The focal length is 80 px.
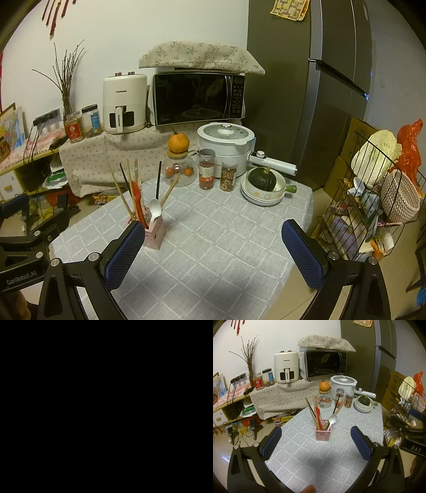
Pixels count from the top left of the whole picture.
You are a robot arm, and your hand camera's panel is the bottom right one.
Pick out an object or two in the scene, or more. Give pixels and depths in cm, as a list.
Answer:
- white spoon (332, 421): 35.0 cm
- green squash (364, 402): 51.9 cm
- red utensil (319, 417): 37.7 cm
- pink perforated holder (322, 433): 35.3 cm
- white cooker (343, 385): 56.8 cm
- grey checked tablecloth (306, 453): 34.2 cm

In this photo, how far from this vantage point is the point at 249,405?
642 millimetres

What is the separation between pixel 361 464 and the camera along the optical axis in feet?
0.853

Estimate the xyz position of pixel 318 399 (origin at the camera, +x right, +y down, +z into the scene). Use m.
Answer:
(0.017, -0.035, 0.608)

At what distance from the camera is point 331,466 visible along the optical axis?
11.11 inches

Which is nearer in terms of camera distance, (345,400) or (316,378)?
(345,400)

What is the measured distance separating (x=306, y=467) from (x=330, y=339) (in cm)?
89.5

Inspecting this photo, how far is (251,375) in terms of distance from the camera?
0.634 meters

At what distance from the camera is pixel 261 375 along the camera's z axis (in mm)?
578

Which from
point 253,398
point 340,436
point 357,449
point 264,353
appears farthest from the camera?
point 264,353

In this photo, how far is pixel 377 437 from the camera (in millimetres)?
363

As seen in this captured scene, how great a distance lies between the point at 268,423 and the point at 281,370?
61.1 centimetres

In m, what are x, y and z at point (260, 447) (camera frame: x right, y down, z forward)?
(-0.057, 0.045, 0.061)

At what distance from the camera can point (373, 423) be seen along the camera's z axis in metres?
0.456

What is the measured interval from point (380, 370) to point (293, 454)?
3.234 feet

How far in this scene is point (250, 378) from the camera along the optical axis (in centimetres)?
63.2

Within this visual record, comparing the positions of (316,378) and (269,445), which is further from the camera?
(316,378)

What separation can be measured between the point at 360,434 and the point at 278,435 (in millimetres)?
104
